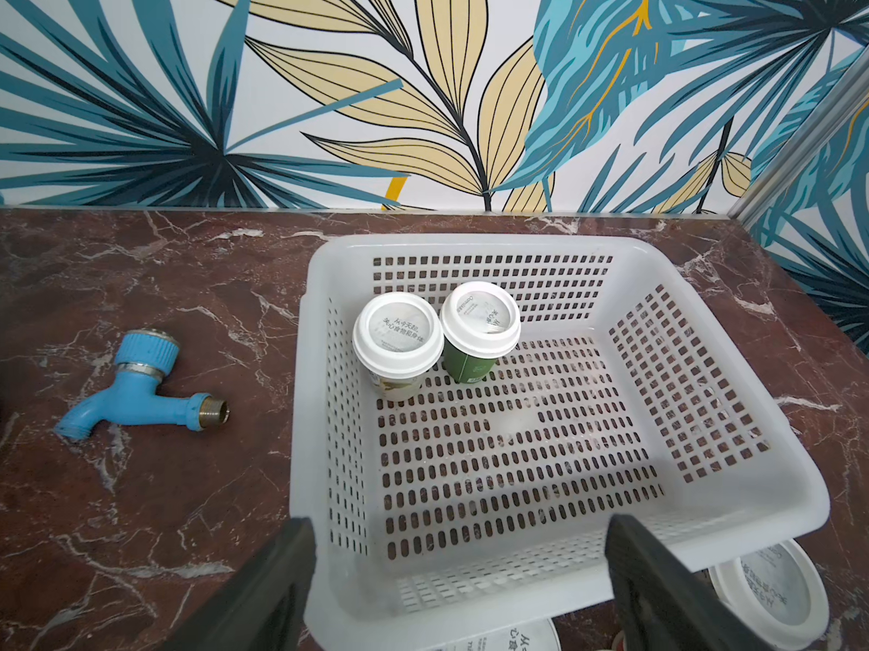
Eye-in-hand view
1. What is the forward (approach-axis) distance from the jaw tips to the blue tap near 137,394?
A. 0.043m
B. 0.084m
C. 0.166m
C.
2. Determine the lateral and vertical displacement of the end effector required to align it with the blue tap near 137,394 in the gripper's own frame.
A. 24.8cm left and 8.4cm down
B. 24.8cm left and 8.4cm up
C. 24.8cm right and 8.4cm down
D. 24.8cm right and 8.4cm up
A.
